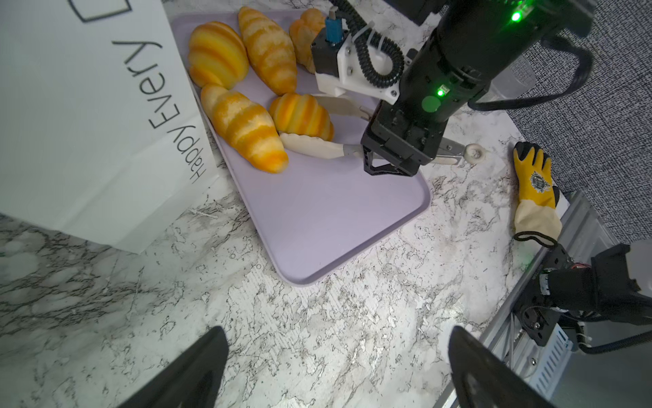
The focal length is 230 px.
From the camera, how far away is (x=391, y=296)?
0.310 m

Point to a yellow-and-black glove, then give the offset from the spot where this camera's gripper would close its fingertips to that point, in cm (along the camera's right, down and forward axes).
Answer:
[536,190], offset (39.0, -8.4, 34.9)

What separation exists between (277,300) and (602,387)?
1.863 ft

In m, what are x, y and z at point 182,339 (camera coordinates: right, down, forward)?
(-0.151, 0.120, 0.223)

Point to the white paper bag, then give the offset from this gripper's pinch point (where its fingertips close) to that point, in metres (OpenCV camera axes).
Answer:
(88, 123), offset (-0.124, -0.091, 0.021)

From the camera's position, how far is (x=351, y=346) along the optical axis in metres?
0.275

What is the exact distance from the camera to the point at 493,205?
0.433 metres

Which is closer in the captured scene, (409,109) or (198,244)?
(409,109)

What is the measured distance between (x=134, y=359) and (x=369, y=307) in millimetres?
245

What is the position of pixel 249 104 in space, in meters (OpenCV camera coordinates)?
(-0.106, -0.120, 0.279)

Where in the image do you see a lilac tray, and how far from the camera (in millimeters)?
[335, 218], 312 millimeters

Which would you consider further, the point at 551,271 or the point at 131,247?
the point at 551,271

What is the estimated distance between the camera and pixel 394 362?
28.6 cm

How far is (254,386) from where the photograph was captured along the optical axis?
0.760ft

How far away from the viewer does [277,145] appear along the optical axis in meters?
0.283

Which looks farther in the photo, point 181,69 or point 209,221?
point 209,221

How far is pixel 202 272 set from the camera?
0.802 feet

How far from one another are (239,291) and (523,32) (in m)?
0.306

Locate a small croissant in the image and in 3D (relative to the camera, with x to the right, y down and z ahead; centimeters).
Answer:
(301, 116), at (-4.3, -11.0, 29.2)

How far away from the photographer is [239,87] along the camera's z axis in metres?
0.318

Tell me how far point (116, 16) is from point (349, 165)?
272 millimetres
